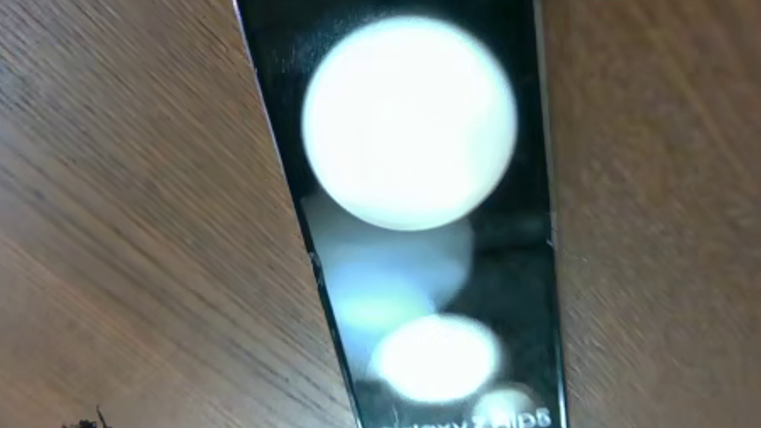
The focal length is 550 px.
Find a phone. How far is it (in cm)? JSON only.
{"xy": [394, 46], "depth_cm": 13.5}
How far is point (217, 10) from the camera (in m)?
0.142
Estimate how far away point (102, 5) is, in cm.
14.3
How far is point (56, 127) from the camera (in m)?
0.158
